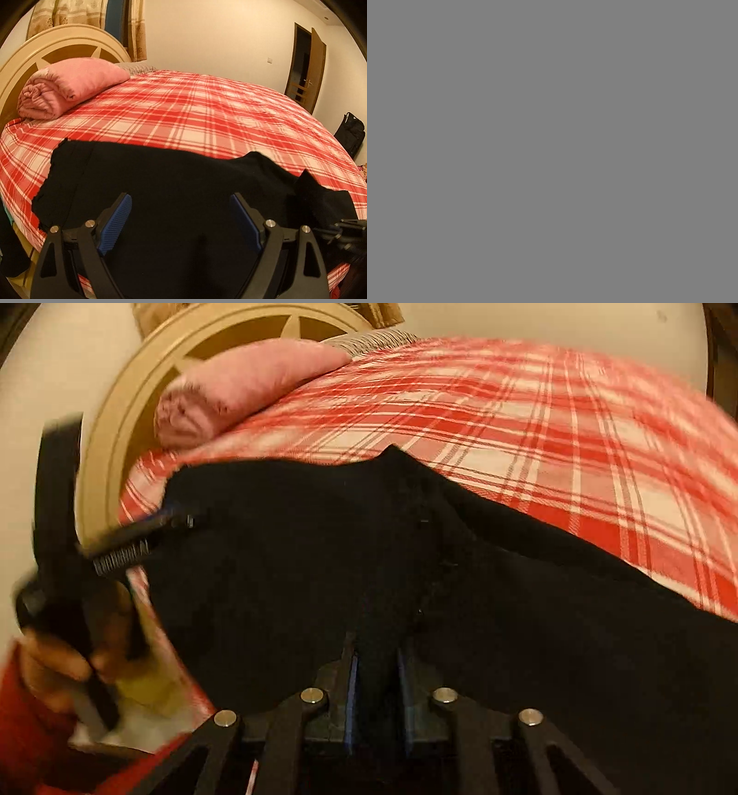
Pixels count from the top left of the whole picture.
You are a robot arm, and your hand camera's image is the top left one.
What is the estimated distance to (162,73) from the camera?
101.5 cm

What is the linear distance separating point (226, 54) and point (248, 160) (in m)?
2.082

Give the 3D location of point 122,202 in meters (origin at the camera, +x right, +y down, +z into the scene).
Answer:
(-0.043, 0.035, 0.096)

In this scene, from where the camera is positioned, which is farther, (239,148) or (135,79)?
(135,79)

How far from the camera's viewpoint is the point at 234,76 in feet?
5.787

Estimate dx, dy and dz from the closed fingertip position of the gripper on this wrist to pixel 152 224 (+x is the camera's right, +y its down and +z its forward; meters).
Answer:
(-0.028, 0.036, 0.004)

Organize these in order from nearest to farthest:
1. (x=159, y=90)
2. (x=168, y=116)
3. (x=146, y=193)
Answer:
(x=146, y=193), (x=168, y=116), (x=159, y=90)

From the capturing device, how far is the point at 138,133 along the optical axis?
0.903 ft

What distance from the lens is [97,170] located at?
0.155 m

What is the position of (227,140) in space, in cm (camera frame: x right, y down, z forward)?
(9.9, -3.3, 27.9)

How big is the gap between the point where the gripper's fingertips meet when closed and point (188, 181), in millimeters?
40

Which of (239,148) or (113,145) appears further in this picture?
(239,148)

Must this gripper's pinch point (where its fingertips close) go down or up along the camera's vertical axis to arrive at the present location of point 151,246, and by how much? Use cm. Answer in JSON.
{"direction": "down", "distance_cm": 5.2}

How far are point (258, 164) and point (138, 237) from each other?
19.2cm

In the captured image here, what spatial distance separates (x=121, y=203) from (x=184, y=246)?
2.97 inches

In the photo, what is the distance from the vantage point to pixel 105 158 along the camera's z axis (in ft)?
0.540

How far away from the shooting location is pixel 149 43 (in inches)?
56.80

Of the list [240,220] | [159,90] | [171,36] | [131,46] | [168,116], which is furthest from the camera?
[171,36]

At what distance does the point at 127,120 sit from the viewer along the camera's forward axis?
32.0cm

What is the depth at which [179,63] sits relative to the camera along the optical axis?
166.0 centimetres

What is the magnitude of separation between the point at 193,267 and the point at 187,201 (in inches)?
2.91

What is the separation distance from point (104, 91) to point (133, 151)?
0.563 m

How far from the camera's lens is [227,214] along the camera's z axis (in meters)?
0.144

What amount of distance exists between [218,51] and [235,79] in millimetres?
500

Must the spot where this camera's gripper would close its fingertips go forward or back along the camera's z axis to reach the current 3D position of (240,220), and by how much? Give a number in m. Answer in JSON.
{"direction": "back", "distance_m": 0.046}

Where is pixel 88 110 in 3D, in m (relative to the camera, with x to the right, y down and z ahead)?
(-0.298, -0.153, 0.374)

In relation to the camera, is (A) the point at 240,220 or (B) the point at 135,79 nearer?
(A) the point at 240,220
